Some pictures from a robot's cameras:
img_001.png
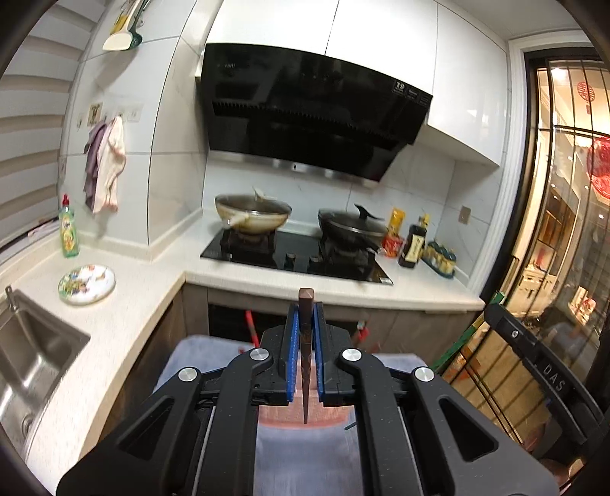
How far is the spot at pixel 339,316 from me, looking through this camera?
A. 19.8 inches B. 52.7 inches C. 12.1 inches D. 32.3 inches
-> D
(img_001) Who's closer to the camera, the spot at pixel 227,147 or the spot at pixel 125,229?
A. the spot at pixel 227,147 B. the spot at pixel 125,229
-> B
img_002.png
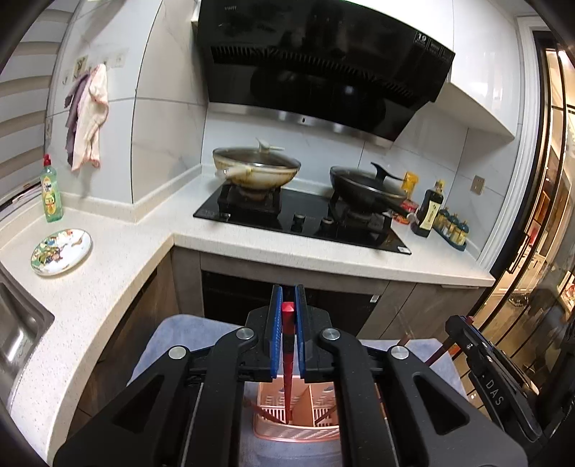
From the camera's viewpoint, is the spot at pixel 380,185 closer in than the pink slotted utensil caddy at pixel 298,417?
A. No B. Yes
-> A
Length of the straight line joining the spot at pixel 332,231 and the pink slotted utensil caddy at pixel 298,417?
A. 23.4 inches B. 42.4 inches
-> A
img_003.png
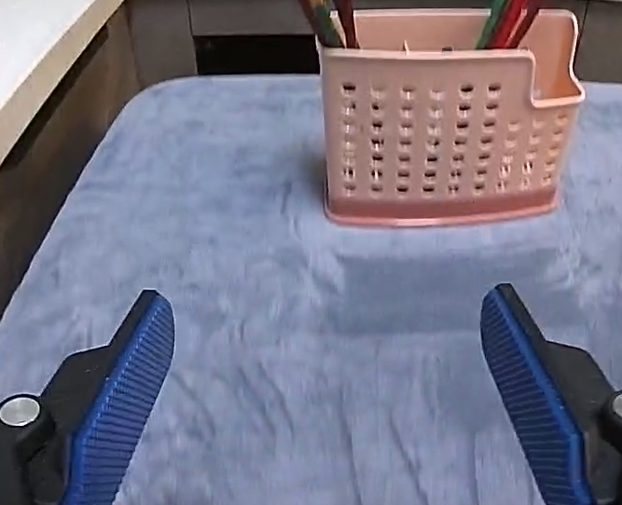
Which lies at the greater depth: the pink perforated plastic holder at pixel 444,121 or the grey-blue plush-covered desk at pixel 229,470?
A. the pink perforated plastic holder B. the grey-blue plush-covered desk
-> A
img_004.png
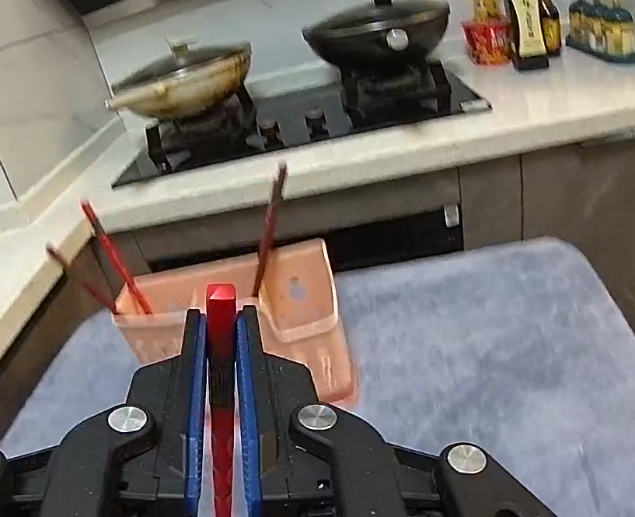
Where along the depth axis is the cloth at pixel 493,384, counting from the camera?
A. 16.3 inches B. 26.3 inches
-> A
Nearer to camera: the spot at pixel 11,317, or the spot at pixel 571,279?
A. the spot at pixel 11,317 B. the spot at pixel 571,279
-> B
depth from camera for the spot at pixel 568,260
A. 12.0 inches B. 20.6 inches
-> B
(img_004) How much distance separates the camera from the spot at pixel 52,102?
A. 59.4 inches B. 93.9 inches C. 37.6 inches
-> C
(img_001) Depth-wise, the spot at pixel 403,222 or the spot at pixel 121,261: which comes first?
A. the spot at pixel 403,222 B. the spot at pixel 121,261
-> B
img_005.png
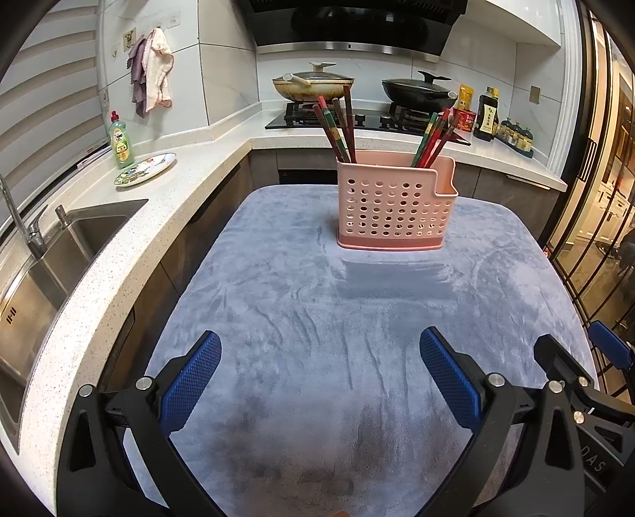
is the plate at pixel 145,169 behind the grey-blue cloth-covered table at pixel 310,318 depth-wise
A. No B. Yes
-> B
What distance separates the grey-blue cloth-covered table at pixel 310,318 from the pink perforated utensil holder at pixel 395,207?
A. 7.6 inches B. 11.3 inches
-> A
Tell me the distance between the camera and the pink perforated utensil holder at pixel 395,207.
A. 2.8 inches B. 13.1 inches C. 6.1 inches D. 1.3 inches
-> B
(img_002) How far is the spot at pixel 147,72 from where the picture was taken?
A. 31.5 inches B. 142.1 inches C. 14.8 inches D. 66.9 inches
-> C
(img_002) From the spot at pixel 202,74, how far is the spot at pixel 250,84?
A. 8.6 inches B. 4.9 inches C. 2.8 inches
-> A
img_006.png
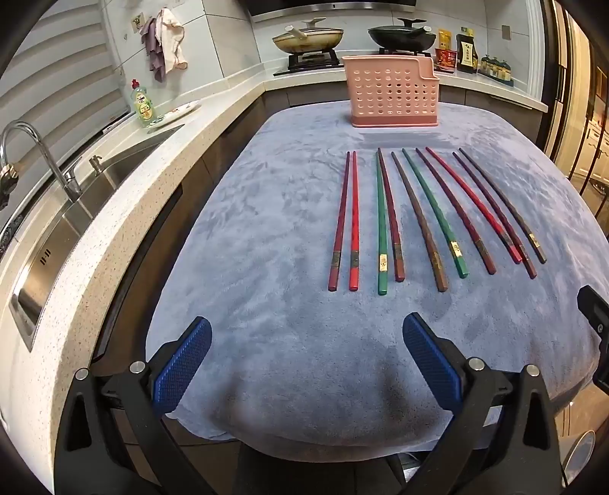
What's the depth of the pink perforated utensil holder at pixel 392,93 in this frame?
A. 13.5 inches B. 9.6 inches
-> A
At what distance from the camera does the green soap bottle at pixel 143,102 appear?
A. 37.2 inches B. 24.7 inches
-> B
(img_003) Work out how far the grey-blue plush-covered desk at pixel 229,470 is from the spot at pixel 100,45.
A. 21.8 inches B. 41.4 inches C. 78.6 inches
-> A
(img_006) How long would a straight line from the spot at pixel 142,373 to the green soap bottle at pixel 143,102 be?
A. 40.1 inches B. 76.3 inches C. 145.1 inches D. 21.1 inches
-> A
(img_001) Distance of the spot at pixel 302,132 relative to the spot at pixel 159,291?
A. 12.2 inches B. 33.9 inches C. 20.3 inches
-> B
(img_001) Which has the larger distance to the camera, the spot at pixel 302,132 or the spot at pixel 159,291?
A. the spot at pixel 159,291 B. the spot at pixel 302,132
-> B
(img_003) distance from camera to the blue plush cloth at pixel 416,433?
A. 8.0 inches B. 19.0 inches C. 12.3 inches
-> C
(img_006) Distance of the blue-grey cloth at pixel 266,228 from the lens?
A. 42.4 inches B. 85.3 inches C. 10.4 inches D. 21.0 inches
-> C
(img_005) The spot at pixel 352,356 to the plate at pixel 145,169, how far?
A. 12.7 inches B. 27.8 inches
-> B
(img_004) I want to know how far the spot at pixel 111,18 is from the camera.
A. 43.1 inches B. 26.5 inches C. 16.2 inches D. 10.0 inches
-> A
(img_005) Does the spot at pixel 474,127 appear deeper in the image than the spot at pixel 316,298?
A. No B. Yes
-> B
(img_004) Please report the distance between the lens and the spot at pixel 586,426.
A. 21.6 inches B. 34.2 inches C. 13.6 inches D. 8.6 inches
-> C
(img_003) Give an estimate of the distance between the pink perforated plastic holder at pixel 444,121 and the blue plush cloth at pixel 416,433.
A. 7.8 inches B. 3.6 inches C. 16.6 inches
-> A
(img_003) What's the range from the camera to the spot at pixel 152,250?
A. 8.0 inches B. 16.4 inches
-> B
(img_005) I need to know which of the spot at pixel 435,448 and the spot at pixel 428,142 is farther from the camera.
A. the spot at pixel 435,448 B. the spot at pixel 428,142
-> B
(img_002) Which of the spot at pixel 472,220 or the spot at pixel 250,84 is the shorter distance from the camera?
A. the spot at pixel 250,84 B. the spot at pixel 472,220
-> A
